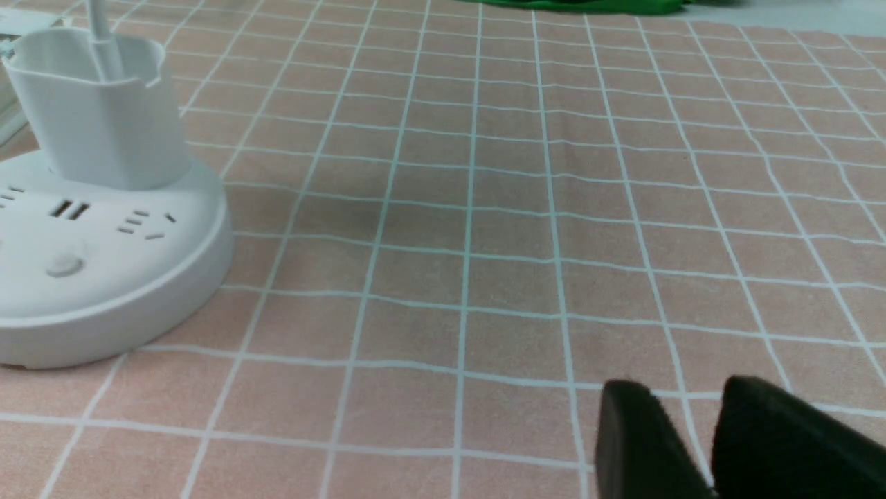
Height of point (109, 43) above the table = 0.087 metres
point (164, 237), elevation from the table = 0.030 metres
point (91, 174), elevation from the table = 0.034 metres
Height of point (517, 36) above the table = 0.000 metres
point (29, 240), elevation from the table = 0.030 metres
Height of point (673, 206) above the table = 0.000 metres
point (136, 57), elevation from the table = 0.081 metres
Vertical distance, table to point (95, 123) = 0.063 metres
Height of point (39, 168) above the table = 0.029 metres
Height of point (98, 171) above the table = 0.037 metres
